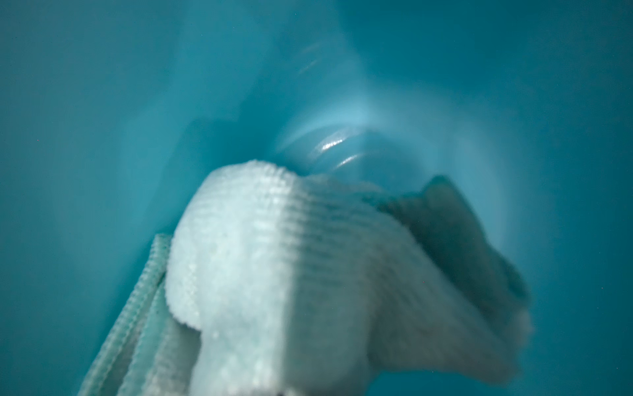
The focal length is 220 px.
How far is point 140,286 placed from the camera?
7.9 centimetres

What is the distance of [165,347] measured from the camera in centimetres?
6.9

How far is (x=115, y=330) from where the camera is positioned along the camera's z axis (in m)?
0.078

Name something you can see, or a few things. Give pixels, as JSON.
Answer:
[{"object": "cloth", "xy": [273, 274]}]

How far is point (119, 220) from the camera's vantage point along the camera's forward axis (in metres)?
0.078

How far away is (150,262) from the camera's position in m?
0.080

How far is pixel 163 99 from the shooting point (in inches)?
2.85

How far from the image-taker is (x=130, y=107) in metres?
0.070

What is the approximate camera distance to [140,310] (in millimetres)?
78
